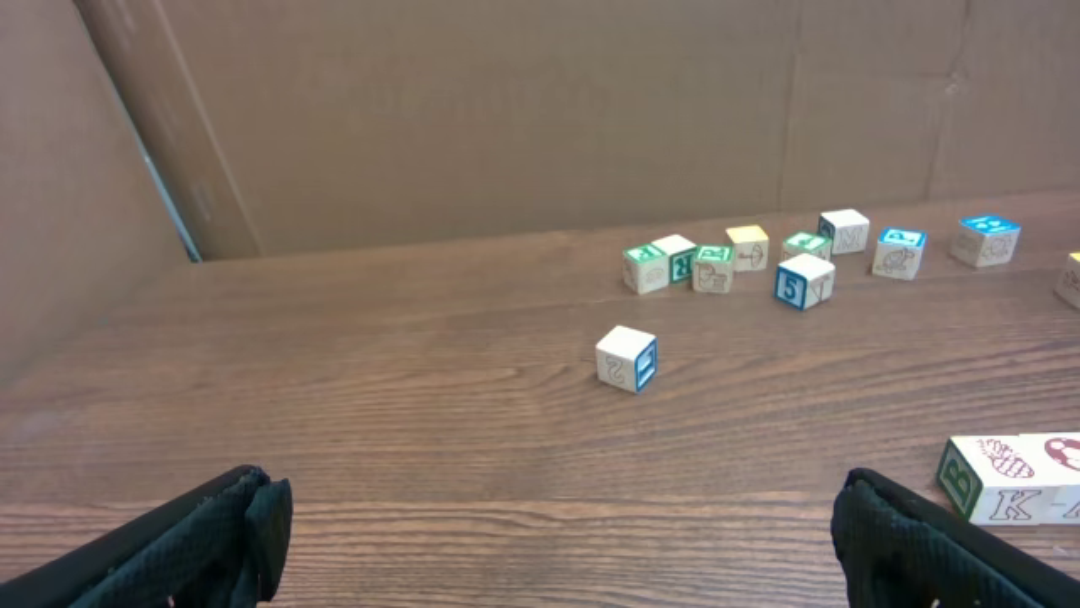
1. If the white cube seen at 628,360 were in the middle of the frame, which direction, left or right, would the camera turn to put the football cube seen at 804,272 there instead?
Right.
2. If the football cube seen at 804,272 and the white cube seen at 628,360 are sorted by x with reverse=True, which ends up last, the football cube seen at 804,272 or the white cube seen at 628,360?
The white cube.
